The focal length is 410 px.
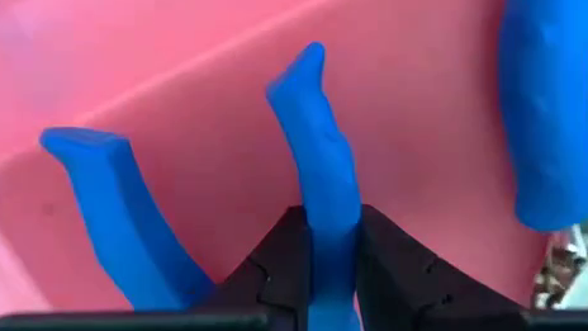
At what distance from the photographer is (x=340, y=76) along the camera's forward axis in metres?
0.102

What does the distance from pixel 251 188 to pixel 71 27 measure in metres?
0.061

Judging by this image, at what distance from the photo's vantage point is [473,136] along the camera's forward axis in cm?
10.6

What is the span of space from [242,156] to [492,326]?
0.077 metres

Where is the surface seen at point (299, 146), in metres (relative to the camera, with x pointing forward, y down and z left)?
(0.093, -0.004, -0.001)

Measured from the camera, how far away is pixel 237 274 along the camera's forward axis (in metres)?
0.069

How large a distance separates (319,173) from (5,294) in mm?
101

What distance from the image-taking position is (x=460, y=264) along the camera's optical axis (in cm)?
11.4

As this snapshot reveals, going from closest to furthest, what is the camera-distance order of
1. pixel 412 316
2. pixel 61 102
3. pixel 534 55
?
pixel 412 316, pixel 534 55, pixel 61 102

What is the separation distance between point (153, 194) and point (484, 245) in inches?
3.58

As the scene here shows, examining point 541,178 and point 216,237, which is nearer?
point 541,178

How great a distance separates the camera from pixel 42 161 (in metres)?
0.111

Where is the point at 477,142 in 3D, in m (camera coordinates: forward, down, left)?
(0.106, -0.006, -0.048)

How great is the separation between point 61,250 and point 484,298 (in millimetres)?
109

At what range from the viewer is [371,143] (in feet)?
0.348

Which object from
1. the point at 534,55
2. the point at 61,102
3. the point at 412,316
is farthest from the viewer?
the point at 61,102

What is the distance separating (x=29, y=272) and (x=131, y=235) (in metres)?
0.044

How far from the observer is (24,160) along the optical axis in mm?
111

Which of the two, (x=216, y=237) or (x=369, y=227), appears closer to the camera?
(x=369, y=227)

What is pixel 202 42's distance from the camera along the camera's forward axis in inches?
4.05

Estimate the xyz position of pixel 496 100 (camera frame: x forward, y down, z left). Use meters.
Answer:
(0.103, -0.016, -0.051)

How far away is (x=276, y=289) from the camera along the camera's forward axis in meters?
0.064
